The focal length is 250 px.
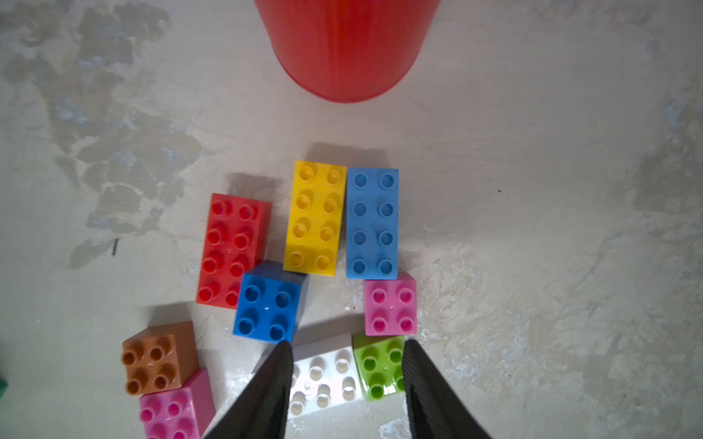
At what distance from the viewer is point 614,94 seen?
0.176 meters

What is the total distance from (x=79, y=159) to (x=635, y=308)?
1.327 ft

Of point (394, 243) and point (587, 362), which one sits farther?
point (587, 362)

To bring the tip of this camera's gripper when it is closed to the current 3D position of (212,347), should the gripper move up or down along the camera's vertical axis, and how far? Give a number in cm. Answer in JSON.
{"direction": "down", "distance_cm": 3.4}

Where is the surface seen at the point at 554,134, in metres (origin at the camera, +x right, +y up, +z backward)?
(0.147, 0.055, -0.175)

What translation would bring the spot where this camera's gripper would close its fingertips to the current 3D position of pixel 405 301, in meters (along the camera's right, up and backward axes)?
(0.035, 0.003, -0.055)

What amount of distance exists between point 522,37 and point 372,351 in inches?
8.87

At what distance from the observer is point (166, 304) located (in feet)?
0.561

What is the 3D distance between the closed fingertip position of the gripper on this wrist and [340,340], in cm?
7.4

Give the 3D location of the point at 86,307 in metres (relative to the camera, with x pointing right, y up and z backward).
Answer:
(-0.180, -0.058, -0.170)

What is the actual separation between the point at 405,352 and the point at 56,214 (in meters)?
0.239

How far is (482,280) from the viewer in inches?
6.92

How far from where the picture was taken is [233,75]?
0.556 ft

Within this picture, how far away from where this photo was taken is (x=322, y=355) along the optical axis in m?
0.154

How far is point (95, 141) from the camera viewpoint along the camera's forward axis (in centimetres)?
16.9

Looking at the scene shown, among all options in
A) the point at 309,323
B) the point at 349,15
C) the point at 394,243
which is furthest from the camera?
the point at 309,323

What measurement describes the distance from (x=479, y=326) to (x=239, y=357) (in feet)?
0.560

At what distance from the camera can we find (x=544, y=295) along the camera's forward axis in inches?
6.97

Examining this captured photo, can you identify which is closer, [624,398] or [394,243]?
[394,243]

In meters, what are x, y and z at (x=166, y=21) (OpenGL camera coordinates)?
(-0.124, 0.125, -0.169)

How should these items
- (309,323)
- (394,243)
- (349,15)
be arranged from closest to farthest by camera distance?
(349,15) < (394,243) < (309,323)

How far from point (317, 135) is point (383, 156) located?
0.048 m

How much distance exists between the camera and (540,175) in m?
0.175

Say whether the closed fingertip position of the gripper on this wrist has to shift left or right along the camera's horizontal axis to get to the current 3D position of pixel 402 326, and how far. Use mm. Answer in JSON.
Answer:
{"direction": "right", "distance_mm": 33}

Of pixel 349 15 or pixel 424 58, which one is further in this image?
pixel 424 58

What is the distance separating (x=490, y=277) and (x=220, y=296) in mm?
181

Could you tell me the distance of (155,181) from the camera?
0.170 metres
